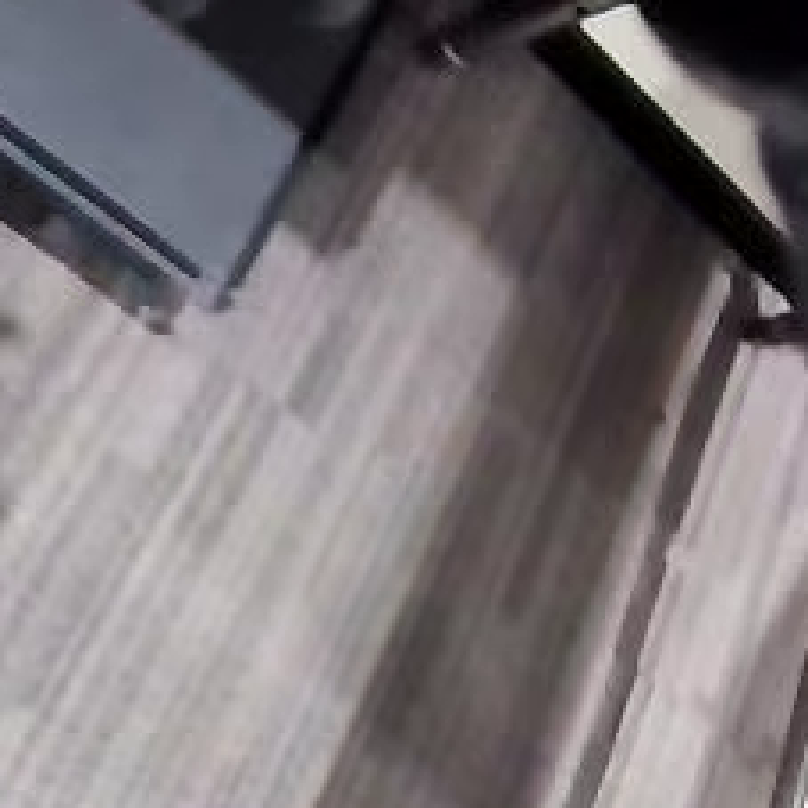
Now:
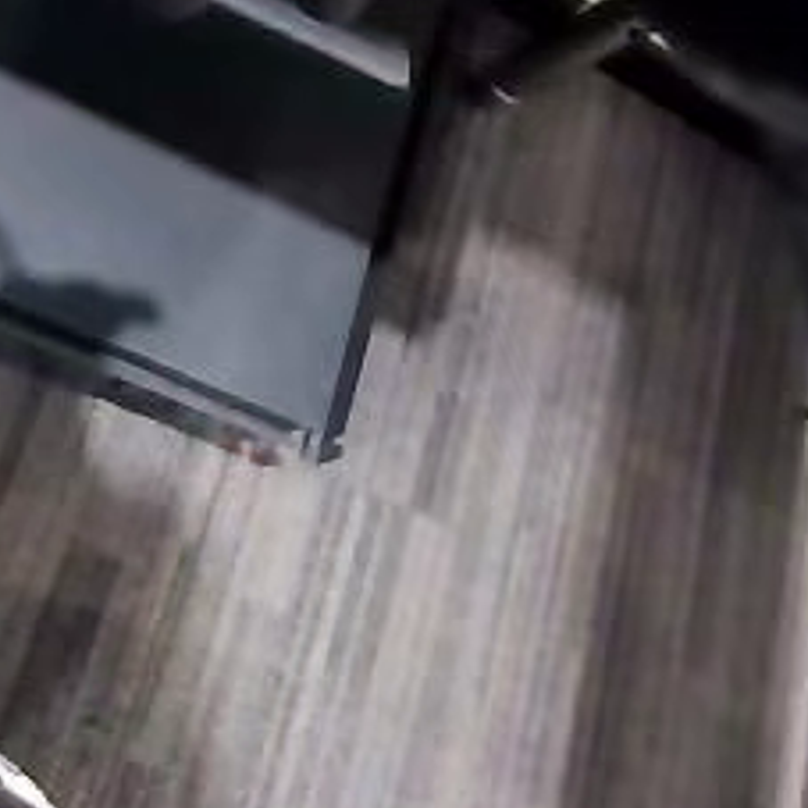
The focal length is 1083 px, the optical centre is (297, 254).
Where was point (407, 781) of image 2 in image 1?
[226, 649]
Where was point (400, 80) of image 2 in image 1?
out of view
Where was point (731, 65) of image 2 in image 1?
on the gripper
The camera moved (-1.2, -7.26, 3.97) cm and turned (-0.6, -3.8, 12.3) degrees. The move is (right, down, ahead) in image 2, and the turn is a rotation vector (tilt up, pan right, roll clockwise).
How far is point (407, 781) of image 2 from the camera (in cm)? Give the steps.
Same point in image 1: (226, 649)
Lens distortion: small
With the camera's turn undone = (226, 649) rotated by (0.6, 3.8, -12.3) degrees = (382, 635)
Parallax in y = 635 - 781 = -146 px
Pixels from centre = 635 - 254 = 381 px
Depth = (focal length * move down - pixels from centre * move ahead) / parallax = (1083 * (-7.26) - 381 * 3.97) / (-146) = (-7862.58 - 1512.57) / (-146) = -9375.15 / (-146) = 64.2 cm
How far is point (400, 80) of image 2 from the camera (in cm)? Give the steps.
Same point in image 1: out of view, so can't triangulate
Estimated depth ≈ 59.3 cm
